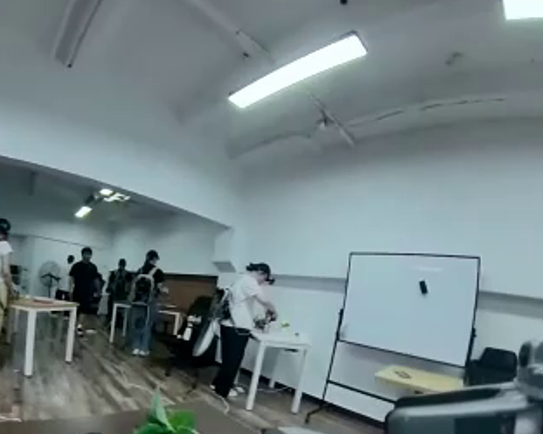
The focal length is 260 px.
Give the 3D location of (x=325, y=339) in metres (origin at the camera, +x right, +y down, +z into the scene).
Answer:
(0.640, 1.270, 2.709)

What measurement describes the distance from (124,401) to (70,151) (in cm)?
248.4

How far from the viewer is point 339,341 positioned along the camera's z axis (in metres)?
2.466

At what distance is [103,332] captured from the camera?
3.747 meters

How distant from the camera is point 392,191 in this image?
283.7 cm

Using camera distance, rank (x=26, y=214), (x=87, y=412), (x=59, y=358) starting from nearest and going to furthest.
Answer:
1. (x=87, y=412)
2. (x=59, y=358)
3. (x=26, y=214)

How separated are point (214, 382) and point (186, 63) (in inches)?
133.19

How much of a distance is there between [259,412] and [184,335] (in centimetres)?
147.2

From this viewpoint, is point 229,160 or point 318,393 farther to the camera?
point 229,160

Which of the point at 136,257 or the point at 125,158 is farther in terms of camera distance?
the point at 136,257

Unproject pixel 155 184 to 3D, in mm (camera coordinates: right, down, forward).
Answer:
(-1291, -424, 2886)

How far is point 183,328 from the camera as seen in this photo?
3231 mm

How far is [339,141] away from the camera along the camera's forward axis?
331.5 centimetres

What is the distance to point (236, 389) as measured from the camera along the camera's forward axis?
246.5cm

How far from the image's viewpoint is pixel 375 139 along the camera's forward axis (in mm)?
3115

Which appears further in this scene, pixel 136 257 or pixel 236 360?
pixel 136 257

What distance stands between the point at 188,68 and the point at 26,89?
1.638 m

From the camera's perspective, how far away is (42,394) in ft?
3.882

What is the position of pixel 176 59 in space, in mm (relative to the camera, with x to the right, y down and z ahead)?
(-849, -1669, 2567)

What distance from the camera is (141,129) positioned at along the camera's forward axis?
2854 millimetres

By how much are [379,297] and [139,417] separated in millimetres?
2395

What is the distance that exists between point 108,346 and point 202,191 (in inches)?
105.20

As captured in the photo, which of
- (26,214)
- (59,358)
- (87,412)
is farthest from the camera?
(26,214)
